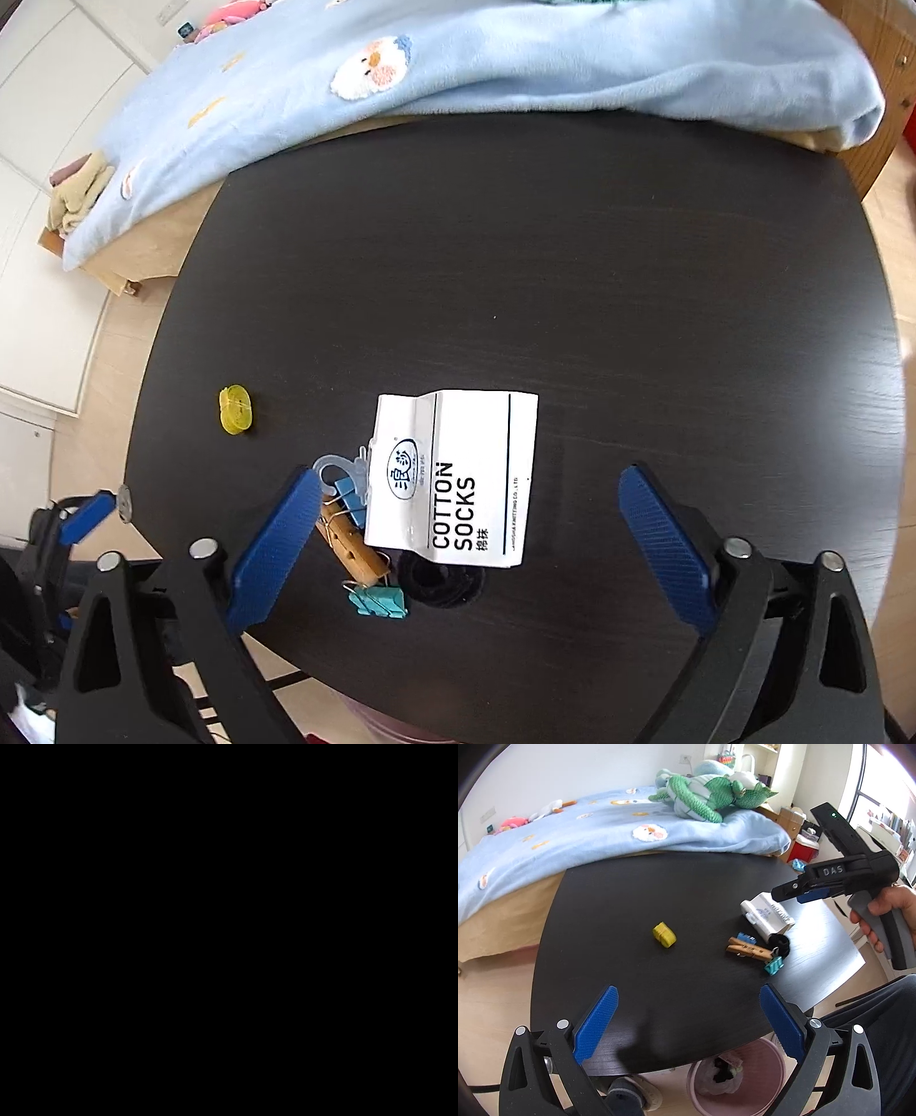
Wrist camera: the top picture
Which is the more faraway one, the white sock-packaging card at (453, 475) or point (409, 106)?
point (409, 106)
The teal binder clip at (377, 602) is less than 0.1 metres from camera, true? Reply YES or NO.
NO
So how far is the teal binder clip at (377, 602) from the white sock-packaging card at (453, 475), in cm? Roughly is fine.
8
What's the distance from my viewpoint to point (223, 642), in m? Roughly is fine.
0.04
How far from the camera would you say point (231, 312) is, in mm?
260
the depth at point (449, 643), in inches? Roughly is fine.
6
